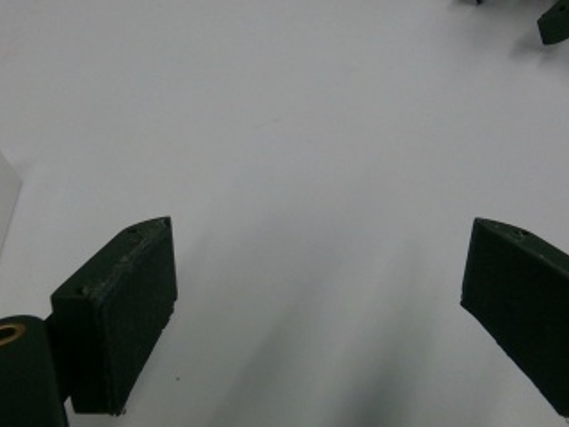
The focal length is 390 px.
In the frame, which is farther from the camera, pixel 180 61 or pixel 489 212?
pixel 180 61

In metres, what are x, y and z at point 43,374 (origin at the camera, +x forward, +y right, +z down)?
(0.054, -0.034, 0.022)

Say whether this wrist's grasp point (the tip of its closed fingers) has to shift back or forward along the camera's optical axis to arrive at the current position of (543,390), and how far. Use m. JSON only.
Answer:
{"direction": "back", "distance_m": 0.039}

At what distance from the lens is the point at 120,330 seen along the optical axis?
70mm

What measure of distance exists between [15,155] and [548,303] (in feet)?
0.717

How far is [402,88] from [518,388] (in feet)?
0.535

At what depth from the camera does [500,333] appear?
8.6 centimetres

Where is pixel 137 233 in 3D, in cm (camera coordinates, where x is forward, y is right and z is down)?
(8.7, -3.3, 0.5)

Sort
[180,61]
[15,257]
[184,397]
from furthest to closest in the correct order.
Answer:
[180,61] > [15,257] > [184,397]

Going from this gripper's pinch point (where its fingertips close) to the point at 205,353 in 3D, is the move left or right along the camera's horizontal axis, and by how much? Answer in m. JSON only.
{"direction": "left", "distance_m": 0.038}

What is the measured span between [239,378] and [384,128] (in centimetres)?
14.1

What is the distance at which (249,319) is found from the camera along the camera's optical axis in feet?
0.462

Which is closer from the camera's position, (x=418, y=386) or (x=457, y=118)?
(x=418, y=386)

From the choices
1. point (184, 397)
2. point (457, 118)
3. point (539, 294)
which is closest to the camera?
point (539, 294)

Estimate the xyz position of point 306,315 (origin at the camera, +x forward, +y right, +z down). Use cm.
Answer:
(14.2, 0.8, 3.8)

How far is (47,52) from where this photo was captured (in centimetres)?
23.8

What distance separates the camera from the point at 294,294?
0.147 m

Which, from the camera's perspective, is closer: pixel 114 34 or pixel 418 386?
pixel 418 386

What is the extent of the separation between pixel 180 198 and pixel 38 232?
60 mm

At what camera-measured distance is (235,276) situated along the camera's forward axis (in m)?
0.150

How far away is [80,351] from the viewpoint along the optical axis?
6.6 cm

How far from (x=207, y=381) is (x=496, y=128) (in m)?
0.188

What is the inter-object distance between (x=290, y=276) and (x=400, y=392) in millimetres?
55

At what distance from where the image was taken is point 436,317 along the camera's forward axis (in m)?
0.142

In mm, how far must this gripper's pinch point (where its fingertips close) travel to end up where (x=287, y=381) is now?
52

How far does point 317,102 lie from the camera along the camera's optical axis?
0.214 meters

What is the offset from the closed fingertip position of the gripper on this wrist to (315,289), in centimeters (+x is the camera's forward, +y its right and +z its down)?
(3.5, 0.2, 2.1)
